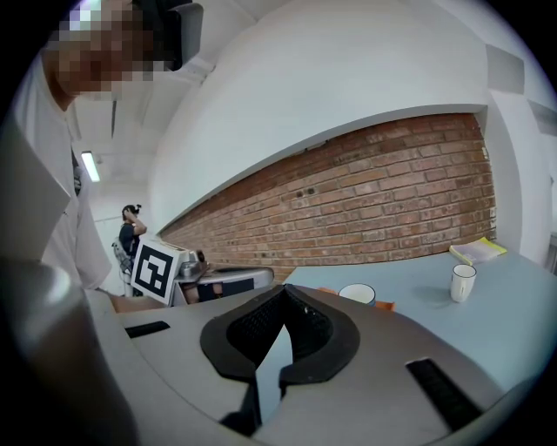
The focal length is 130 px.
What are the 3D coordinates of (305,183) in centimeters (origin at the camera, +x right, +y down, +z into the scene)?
(11.7, -22.0, 70.9)

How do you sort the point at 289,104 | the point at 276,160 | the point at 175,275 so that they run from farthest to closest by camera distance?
the point at 276,160
the point at 289,104
the point at 175,275

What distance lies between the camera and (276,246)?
0.888m

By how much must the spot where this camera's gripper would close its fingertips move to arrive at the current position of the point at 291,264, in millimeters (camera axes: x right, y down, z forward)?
(61, 222, 743)

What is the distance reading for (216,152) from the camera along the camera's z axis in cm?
84.5

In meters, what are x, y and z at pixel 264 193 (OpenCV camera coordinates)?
(-0.131, -0.194, 0.858)

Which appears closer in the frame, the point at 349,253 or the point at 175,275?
the point at 175,275

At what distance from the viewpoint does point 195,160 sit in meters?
1.015

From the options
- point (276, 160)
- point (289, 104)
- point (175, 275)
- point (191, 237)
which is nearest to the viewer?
point (175, 275)

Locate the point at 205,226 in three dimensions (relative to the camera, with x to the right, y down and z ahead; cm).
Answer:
(-86.7, 3.4, 133.8)

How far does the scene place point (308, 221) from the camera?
0.740 meters

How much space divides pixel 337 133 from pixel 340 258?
0.631 meters

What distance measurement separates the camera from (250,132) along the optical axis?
0.667 m

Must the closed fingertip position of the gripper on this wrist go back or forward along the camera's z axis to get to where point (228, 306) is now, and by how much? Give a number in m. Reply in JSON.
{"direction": "back", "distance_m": 0.036}

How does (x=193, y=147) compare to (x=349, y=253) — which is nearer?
(x=349, y=253)

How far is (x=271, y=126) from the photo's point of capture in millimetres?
596

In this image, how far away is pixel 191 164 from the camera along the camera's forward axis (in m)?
1.070

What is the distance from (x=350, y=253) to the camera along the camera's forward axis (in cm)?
65.0

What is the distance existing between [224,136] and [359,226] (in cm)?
102.6

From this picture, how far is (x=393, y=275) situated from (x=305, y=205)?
55.3 centimetres

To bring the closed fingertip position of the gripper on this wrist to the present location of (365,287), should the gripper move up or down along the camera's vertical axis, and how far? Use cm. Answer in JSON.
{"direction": "down", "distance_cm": 9.2}

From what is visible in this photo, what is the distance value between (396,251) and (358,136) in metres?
0.594

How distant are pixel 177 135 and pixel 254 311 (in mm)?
2122

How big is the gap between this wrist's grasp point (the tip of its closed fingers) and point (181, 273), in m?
0.123

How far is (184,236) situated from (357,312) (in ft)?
7.702

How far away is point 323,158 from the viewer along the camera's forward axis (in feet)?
2.072

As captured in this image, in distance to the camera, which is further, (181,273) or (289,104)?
(289,104)
